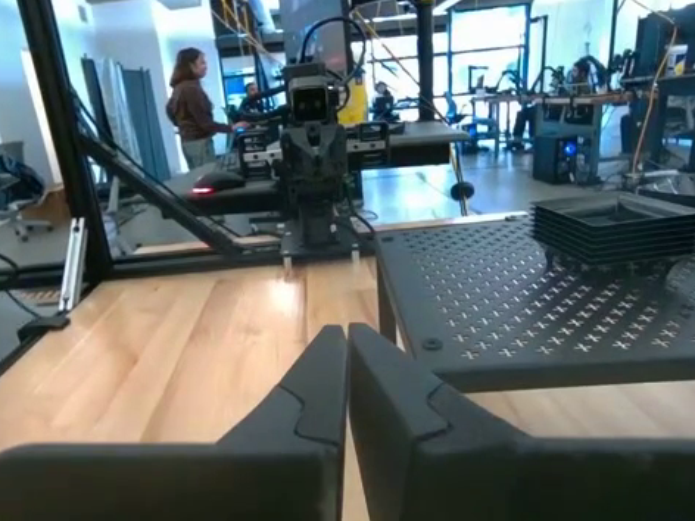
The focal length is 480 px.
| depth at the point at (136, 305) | 63 centimetres |
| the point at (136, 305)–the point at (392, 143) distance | 65 centimetres |
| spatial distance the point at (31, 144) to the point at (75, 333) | 424 centimetres |
